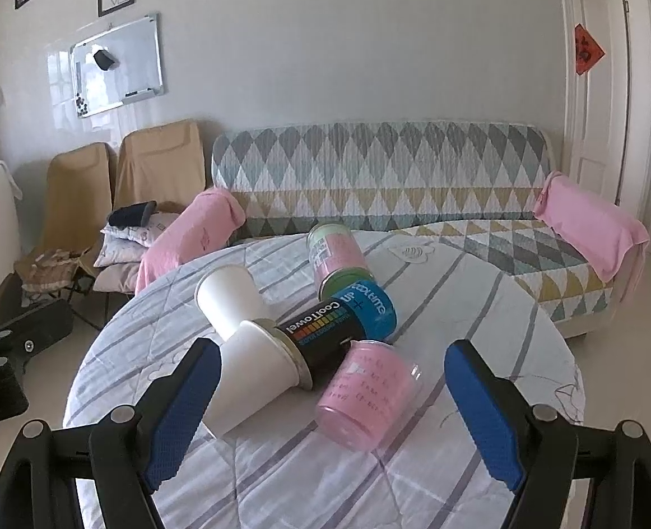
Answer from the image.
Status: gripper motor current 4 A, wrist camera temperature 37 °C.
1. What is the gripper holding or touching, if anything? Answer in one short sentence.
The gripper is open and isn't holding anything.
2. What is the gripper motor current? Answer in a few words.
It is 4 A.
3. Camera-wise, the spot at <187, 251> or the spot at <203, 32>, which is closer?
The spot at <187, 251>.
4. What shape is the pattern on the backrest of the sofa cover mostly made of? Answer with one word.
Diamonds
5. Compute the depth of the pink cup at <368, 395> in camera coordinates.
About 0.23 m.
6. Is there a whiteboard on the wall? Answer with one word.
Yes
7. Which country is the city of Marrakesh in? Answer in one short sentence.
Marrakesh is in Morocco.
